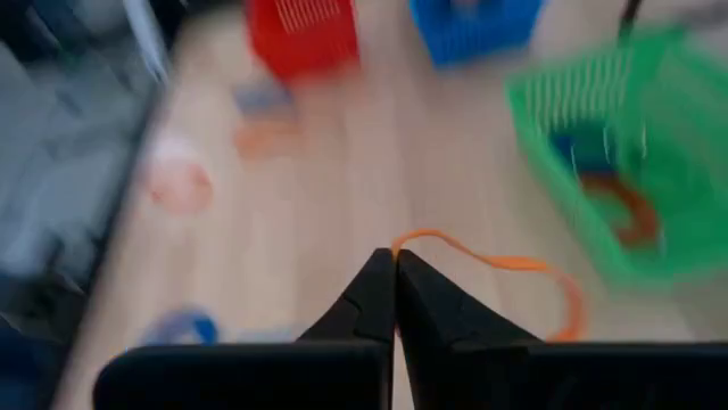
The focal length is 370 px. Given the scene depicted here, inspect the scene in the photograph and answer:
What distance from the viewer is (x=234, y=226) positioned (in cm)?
32.2

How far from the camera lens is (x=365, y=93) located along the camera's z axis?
0.366 m

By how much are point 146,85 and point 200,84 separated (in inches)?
4.25

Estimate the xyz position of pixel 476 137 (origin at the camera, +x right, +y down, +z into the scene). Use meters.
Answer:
(0.093, -0.054, 0.305)

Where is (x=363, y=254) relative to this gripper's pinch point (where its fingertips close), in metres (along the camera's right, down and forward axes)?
(-0.010, 0.020, 0.166)

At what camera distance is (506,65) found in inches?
13.29

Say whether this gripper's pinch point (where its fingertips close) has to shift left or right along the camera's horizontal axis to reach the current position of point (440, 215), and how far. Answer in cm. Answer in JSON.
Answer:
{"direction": "right", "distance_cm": 4.7}

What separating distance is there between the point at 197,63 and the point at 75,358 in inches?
14.23

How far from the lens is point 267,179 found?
13.40 inches

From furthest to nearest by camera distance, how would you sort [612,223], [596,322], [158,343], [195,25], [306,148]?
[195,25], [306,148], [158,343], [612,223], [596,322]

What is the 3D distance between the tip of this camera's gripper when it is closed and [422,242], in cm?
16.2

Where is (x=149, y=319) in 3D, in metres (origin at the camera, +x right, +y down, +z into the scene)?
(-0.172, 0.094, 0.295)

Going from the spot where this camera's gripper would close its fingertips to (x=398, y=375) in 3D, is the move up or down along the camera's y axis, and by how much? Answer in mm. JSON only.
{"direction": "down", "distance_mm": 87}

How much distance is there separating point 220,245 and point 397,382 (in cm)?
18.5

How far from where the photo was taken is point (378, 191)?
301 mm

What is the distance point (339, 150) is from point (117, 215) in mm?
238

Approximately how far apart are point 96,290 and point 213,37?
358 mm

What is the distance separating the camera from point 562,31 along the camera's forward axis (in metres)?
0.341

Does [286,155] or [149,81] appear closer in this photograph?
[286,155]

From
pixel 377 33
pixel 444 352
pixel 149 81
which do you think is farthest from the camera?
pixel 149 81

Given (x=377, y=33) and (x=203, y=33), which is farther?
(x=203, y=33)

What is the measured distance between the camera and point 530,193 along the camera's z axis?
0.873 feet

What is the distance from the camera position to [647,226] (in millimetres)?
226

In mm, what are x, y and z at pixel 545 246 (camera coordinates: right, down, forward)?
(120, 29, 243)

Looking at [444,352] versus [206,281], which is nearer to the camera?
[444,352]

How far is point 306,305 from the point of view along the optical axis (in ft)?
0.871

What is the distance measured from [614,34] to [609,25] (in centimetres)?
1.4
